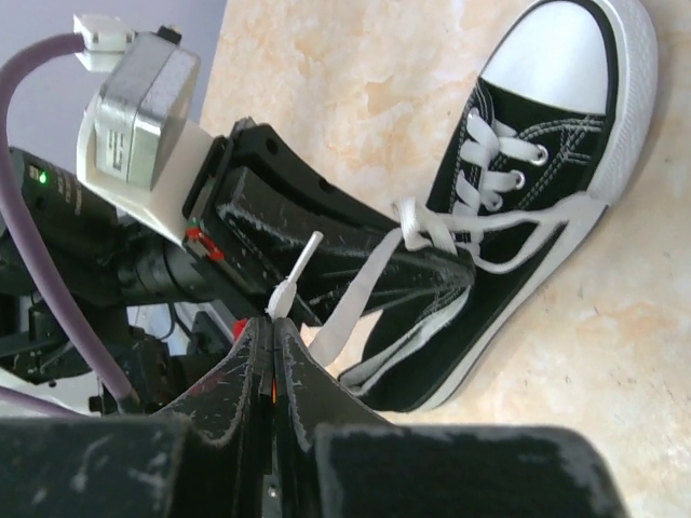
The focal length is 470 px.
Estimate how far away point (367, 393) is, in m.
0.278
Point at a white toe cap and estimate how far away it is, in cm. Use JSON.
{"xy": [546, 64], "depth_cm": 21.9}
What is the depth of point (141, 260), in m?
0.246
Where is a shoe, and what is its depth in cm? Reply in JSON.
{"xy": [538, 164], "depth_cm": 22.8}
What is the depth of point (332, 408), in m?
0.078
